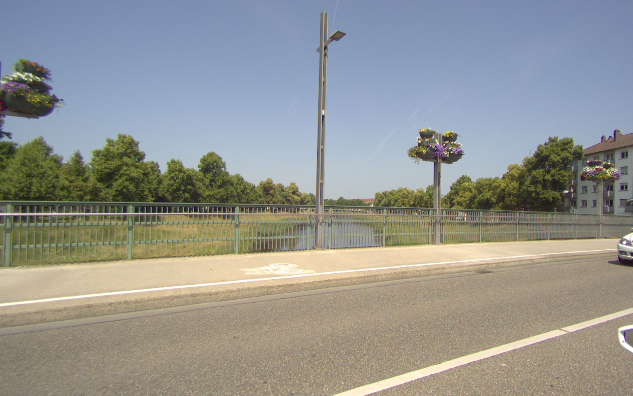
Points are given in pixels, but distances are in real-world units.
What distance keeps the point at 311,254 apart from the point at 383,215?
11.6 ft

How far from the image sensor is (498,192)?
7834 centimetres

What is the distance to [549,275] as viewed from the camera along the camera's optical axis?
721 centimetres

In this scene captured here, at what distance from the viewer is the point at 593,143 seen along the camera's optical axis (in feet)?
226

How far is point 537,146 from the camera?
2632 inches

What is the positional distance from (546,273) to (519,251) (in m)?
2.59

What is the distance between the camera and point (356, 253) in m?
8.92

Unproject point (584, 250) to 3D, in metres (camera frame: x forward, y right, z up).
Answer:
(10.89, 8.89, -1.61)

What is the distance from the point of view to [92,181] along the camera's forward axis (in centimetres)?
5220

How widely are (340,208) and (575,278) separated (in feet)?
19.7

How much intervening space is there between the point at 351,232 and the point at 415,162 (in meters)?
3.66

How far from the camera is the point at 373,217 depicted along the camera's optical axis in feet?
35.5

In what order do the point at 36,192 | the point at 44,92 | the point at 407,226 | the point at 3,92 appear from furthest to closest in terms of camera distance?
the point at 36,192
the point at 407,226
the point at 44,92
the point at 3,92

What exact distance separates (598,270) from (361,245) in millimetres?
6081

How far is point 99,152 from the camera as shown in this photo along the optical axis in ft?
186

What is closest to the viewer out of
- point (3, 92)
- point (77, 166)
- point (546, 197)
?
point (3, 92)

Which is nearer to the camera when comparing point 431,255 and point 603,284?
point 603,284

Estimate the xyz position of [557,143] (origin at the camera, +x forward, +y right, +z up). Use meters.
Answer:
(67.47, 49.55, 11.44)

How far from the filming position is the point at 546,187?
66254mm

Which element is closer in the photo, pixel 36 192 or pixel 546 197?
pixel 36 192

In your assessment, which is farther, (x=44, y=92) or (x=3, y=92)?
(x=44, y=92)

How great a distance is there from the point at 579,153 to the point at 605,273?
7458 cm

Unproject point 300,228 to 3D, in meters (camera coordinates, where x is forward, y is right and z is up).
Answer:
(9.32, -0.54, -0.78)
